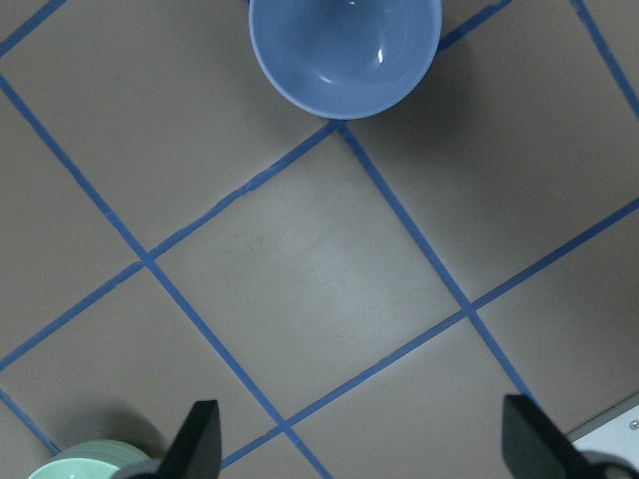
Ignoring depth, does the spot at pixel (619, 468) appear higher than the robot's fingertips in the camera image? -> no
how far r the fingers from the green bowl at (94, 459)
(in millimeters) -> 397 mm
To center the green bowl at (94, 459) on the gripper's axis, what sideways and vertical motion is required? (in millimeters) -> left 234 mm / down 184 mm
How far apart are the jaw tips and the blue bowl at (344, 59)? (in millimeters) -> 345 mm
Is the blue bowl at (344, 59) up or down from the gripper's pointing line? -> up
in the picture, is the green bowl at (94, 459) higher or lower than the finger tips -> lower
